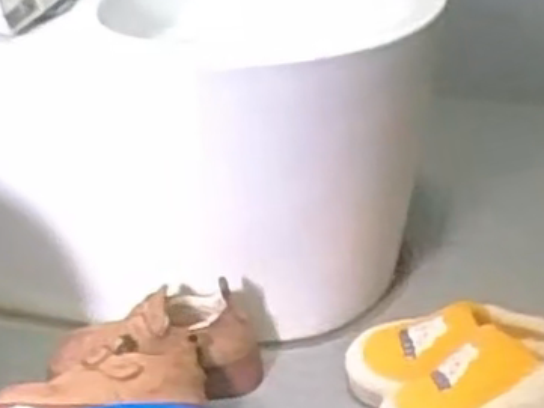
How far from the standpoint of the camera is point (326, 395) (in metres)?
1.084

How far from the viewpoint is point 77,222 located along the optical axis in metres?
1.112

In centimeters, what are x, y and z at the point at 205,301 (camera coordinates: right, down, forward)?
(-7.5, 11.0, 108.4)

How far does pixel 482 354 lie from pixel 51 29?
0.565 metres

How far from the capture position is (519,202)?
53.50 inches

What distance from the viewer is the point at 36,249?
1.137 meters

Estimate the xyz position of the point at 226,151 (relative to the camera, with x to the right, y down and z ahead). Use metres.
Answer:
(-0.048, -0.056, 1.017)

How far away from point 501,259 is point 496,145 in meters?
0.179

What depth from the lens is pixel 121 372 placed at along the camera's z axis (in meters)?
0.981

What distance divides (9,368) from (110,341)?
169 mm

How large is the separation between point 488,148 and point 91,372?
67.0cm

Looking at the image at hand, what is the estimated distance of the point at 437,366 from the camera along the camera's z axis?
3.214ft

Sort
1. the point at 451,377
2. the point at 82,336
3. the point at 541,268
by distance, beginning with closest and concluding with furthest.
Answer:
the point at 451,377
the point at 82,336
the point at 541,268

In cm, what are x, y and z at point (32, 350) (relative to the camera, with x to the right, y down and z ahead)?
(-29.1, 17.7, 116.7)

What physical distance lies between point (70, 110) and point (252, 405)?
15.19 inches

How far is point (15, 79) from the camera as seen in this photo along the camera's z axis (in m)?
1.050

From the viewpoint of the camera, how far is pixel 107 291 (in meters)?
1.156

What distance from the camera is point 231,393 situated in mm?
1094

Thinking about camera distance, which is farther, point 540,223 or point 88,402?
point 540,223

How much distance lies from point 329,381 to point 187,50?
0.402 metres

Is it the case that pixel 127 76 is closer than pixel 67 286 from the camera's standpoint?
Yes

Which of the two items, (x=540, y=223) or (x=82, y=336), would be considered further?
(x=540, y=223)

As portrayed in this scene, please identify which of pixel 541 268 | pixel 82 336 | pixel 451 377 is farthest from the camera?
pixel 541 268
